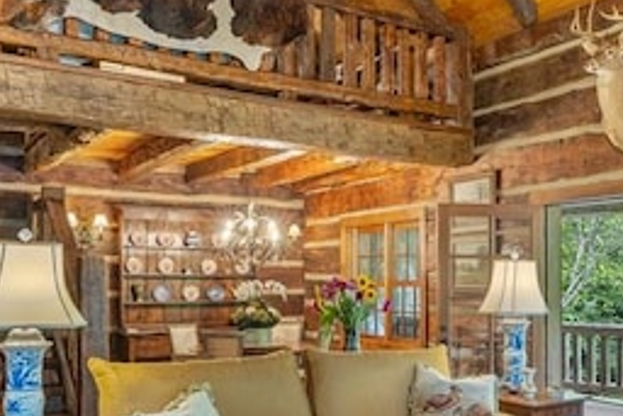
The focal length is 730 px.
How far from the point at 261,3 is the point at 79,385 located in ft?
10.5

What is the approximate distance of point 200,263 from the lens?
881cm

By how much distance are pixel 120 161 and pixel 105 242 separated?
36.0 inches

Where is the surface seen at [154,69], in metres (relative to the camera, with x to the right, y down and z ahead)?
(-0.91, -0.80, 4.61)

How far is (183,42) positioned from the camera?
467 cm

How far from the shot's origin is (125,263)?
8.41 m

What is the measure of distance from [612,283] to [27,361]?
7.42 meters

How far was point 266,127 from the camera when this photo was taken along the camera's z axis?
4.99 meters

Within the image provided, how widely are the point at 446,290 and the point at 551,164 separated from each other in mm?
1222

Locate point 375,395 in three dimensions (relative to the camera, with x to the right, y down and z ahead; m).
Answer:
(0.35, 1.01, 3.81)

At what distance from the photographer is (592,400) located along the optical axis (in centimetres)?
793

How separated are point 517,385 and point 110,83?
3042 millimetres

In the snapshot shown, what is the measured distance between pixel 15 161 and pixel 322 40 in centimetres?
428

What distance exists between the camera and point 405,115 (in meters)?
5.66

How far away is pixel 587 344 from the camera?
8.34 m

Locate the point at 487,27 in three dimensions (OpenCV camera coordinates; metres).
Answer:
(1.41, -1.39, 5.86)

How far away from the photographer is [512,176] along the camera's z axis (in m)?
5.62

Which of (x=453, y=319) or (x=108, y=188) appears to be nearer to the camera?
(x=453, y=319)

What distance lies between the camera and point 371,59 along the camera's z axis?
5.45 meters

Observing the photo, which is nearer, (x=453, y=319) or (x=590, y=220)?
(x=453, y=319)
